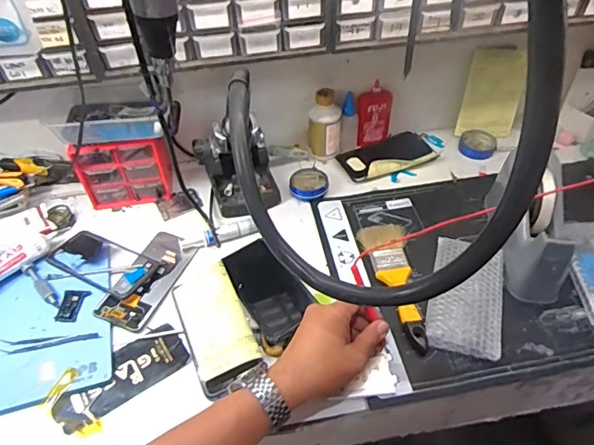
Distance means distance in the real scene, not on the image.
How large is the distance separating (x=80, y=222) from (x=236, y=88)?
412 mm

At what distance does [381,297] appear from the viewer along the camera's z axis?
0.381m

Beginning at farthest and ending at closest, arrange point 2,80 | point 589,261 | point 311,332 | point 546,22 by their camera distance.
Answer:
point 589,261
point 2,80
point 311,332
point 546,22

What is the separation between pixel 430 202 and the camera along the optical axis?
731mm

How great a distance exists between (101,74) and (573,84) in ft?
2.455

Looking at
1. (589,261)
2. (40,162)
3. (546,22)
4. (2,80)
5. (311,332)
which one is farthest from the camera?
(40,162)

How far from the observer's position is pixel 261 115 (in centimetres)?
79.6

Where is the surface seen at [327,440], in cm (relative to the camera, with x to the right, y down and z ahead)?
(3.7, 27.0, 56.9)

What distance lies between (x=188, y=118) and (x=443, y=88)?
43.5cm

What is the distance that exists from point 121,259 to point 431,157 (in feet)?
1.741

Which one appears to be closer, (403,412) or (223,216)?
(403,412)

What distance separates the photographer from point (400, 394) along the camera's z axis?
522mm

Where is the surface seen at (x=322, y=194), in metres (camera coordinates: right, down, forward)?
(0.040, -0.044, 0.731)

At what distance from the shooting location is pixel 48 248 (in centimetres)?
67.5

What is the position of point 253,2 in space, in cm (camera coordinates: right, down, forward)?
(-5.0, -25.6, 53.4)

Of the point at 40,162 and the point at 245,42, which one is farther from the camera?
the point at 40,162

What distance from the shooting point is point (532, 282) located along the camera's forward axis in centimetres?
57.5

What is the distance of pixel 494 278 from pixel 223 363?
364mm

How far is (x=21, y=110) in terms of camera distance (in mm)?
703

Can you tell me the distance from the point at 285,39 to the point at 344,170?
0.899 feet

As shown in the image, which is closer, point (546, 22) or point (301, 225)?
point (546, 22)

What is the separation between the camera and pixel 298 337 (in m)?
0.503

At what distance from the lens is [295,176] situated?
0.753 meters
